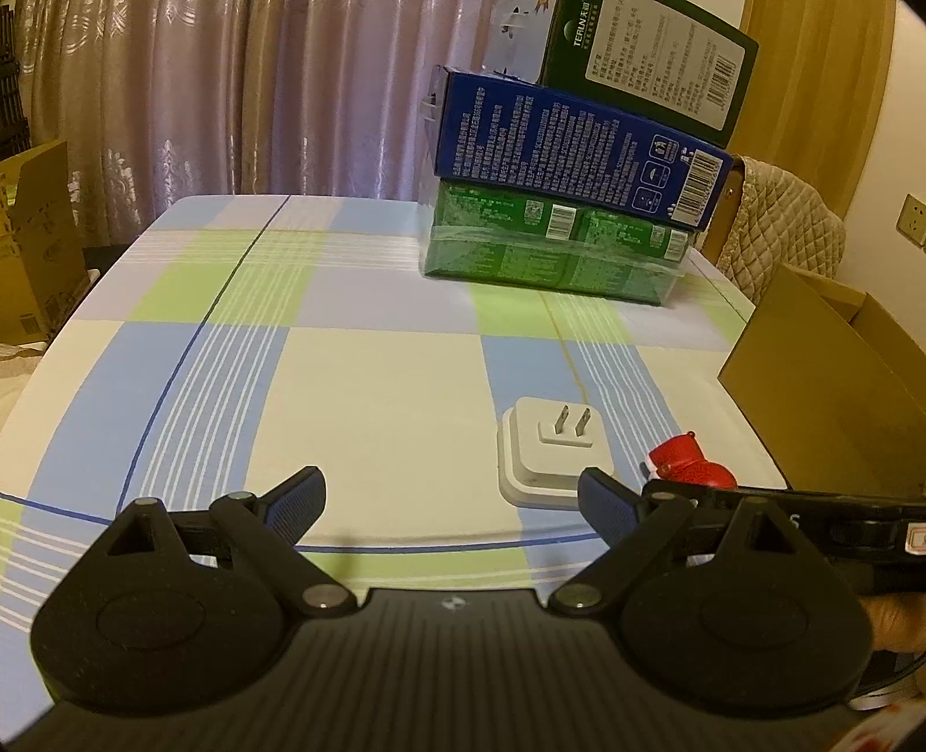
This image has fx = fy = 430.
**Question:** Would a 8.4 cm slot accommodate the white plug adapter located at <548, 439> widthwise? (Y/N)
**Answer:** Y

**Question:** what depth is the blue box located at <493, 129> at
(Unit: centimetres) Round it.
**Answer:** approx. 30 cm

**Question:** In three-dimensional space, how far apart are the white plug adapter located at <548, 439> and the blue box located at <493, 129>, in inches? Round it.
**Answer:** approx. 9 in

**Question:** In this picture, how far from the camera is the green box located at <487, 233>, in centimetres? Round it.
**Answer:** approx. 36 cm

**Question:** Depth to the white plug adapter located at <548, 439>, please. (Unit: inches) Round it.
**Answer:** approx. 9 in

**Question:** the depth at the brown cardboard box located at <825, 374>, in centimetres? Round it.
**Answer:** approx. 23 cm

